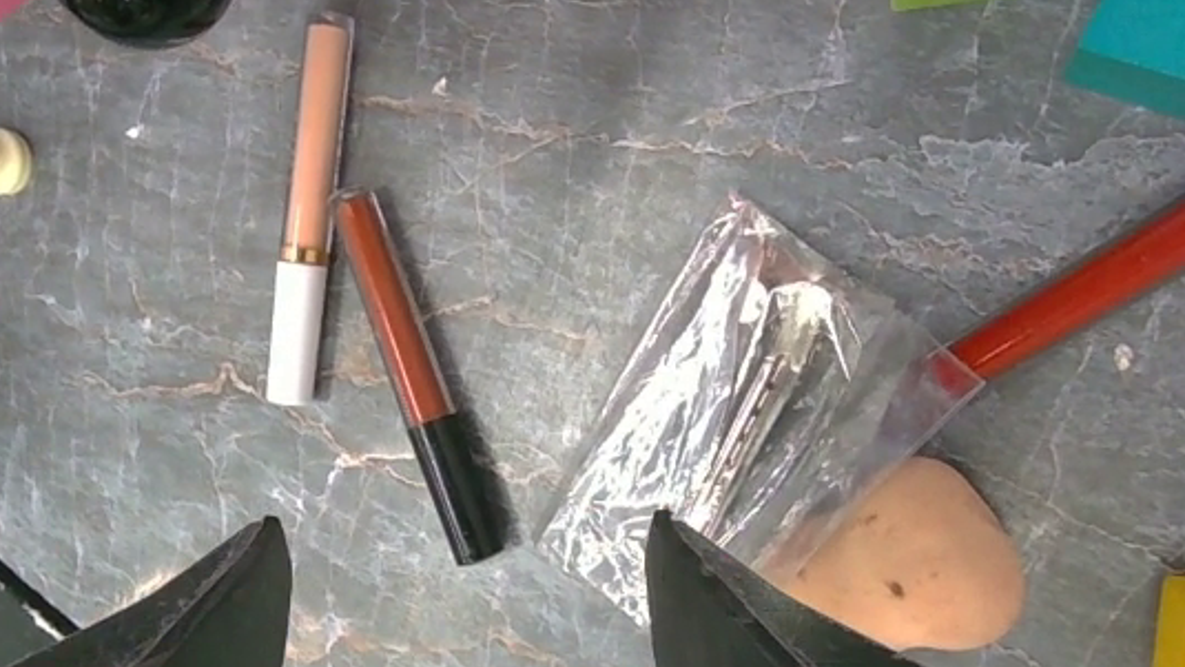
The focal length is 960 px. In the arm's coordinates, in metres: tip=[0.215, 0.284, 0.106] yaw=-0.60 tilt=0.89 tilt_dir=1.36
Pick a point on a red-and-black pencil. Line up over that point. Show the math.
Red-and-black pencil: pixel (1179, 231)
Going straight down, the gripper lands at: (632, 473)
Gap right in the image ≈ 0.108 m
Gap up in the image ≈ 0.052 m
Image right, in the arm's axes = (cos(yaw), sin(yaw)) = (cos(-0.60), sin(-0.60)) = (0.825, -0.565)
Image up, in the arm's axes = (-sin(yaw), cos(yaw)) = (0.565, 0.825)
Move = gap right * image right + gap up * image up = 0.108 * (0.825, -0.565) + 0.052 * (0.565, 0.825) = (0.118, -0.018) m
Goal = tip + move = (0.215, 0.284) + (0.118, -0.018) = (0.333, 0.266) m
Length of the move = sqrt(0.118^2 + (-0.018)^2) = 0.119 m
Lined up before the move (within 0.02 m)? 0.119 >= 0.02, so no
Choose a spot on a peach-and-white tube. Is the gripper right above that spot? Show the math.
Peach-and-white tube: pixel (306, 209)
Going straight down, the gripper lands at: (632, 473)
Gap right in the image ≈ -0.088 m
Gap up in the image ≈ 0.068 m
Image right, in the arm's axes = (cos(yaw), sin(yaw)) = (cos(-0.60), sin(-0.60)) = (0.825, -0.565)
Image up, in the arm's axes = (-sin(yaw), cos(yaw)) = (0.565, 0.825)
Move = gap right * image right + gap up * image up = -0.088 * (0.825, -0.565) + 0.068 * (0.565, 0.825) = (-0.034, 0.106) m
Goal = tip + move = (0.215, 0.284) + (-0.034, 0.106) = (0.181, 0.390) m
Length of the move = sqrt((-0.034)^2 + 0.106^2) = 0.111 m
Lined up (within 0.02 m)? 0.111 >= 0.02, so no
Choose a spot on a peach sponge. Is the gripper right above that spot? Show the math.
Peach sponge: pixel (902, 557)
Going straight down, the gripper lands at: (632, 473)
Gap right in the image ≈ 0.062 m
Gap up in the image ≈ -0.010 m
Image right, in the arm's axes = (cos(yaw), sin(yaw)) = (cos(-0.60), sin(-0.60)) = (0.825, -0.565)
Image up, in the arm's axes = (-sin(yaw), cos(yaw)) = (0.565, 0.825)
Move = gap right * image right + gap up * image up = 0.062 * (0.825, -0.565) + (-0.010) * (0.565, 0.825) = (0.045, -0.043) m
Goal = tip + move = (0.215, 0.284) + (0.045, -0.043) = (0.260, 0.241) m
Length of the move = sqrt(0.045^2 + (-0.043)^2) = 0.062 m
Lined up (within 0.02 m)? 0.062 >= 0.02, so no
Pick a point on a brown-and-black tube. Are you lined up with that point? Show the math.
Brown-and-black tube: pixel (421, 375)
Going straight down, the gripper lands at: (632, 473)
Gap right in the image ≈ -0.054 m
Gap up in the image ≈ 0.024 m
Image right, in the arm's axes = (cos(yaw), sin(yaw)) = (cos(-0.60), sin(-0.60)) = (0.825, -0.565)
Image up, in the arm's axes = (-sin(yaw), cos(yaw)) = (0.565, 0.825)
Move = gap right * image right + gap up * image up = -0.054 * (0.825, -0.565) + 0.024 * (0.565, 0.825) = (-0.031, 0.050) m
Goal = tip + move = (0.215, 0.284) + (-0.031, 0.050) = (0.184, 0.334) m
Length of the move = sqrt((-0.031)^2 + 0.050^2) = 0.059 m
Lined up (within 0.02 m)? 0.059 >= 0.02, so no
